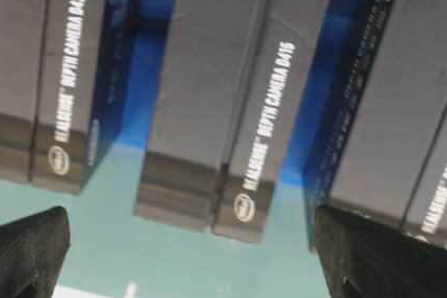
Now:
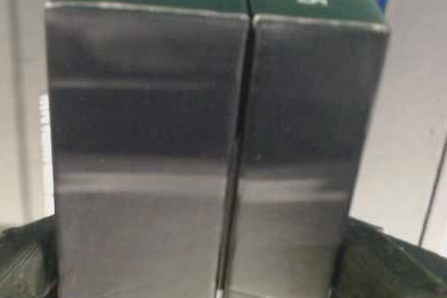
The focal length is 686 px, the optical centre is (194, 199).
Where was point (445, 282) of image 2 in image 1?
on the gripper
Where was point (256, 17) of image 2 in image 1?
out of view
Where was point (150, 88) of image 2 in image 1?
out of view
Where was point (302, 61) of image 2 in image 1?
out of view
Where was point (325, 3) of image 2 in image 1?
out of view
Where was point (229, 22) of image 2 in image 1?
out of view
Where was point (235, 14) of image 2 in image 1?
out of view
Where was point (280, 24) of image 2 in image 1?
out of view
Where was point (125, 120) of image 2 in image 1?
out of view
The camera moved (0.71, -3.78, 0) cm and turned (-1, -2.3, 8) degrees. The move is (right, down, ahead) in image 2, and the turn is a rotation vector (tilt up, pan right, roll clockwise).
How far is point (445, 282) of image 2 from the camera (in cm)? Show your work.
Match in image 1: it moves with the camera, so can't triangulate
Depth by eye ≈ 10.0 cm
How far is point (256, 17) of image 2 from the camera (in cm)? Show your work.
Match in image 1: out of view, so can't triangulate
Depth by eye ≈ 10.2 cm
